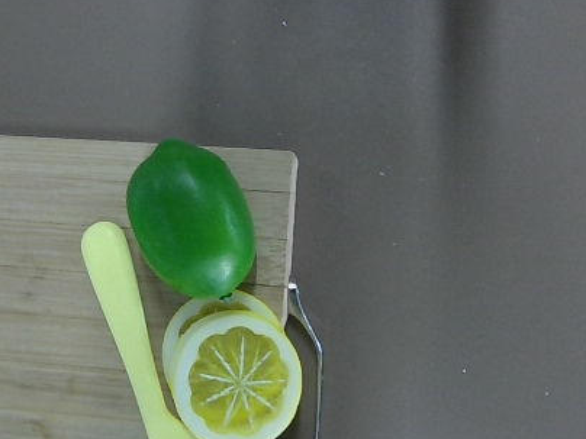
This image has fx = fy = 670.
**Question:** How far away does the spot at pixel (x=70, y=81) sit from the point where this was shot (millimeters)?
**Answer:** ~345 millimeters.

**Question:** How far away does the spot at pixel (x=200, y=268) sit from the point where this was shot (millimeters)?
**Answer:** ~276 millimeters.

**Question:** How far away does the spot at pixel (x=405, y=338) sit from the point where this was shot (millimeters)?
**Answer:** ~324 millimeters.

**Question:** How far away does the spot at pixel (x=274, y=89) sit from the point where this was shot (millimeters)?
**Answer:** ~337 millimeters.

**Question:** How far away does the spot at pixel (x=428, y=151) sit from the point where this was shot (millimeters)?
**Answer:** ~329 millimeters.

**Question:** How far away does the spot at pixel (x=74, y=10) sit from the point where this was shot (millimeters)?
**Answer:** ~348 millimeters.

